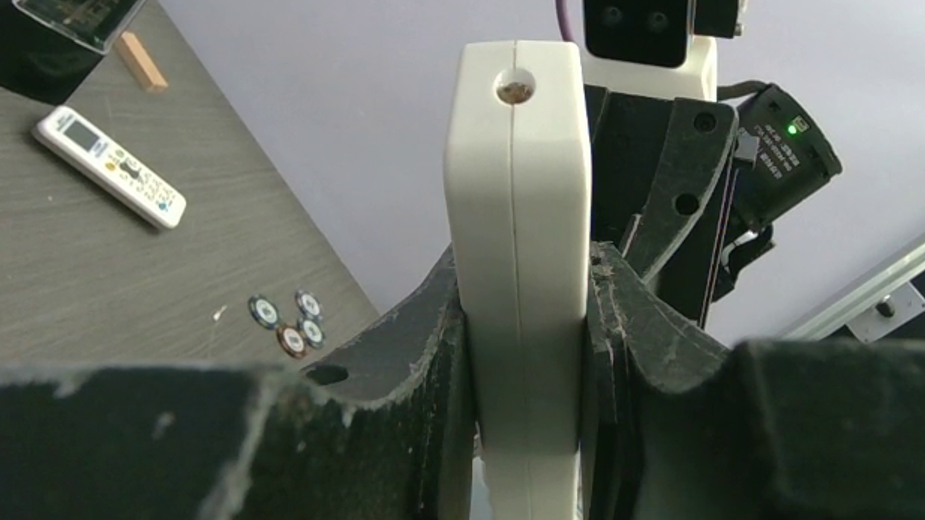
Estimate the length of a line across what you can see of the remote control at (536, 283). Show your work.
Physical size ≈ 1.9 cm
Edges: (458, 283), (586, 283)
Size in the image = 586 − 458 = 128 px
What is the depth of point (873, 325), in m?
0.97
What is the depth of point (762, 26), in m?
0.86
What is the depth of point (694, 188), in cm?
21.3
